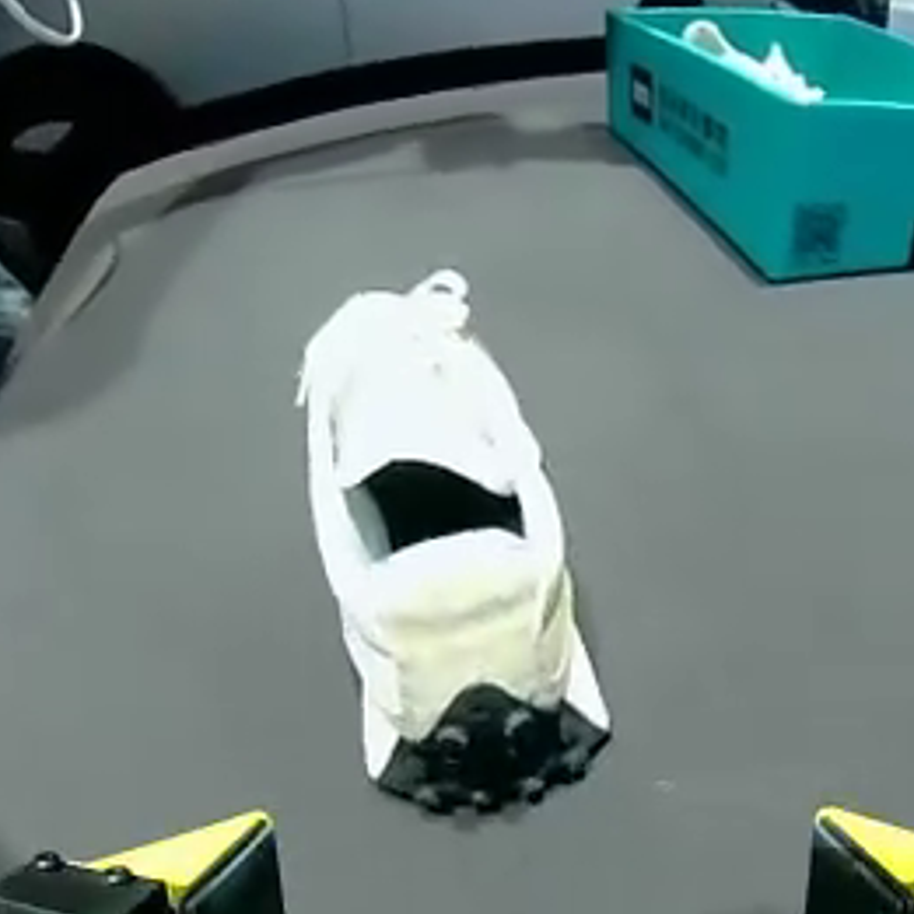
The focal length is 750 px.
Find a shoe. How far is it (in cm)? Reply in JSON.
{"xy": [446, 548], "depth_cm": 19.4}
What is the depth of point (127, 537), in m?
0.370
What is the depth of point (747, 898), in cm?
23.9
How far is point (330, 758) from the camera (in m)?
0.284
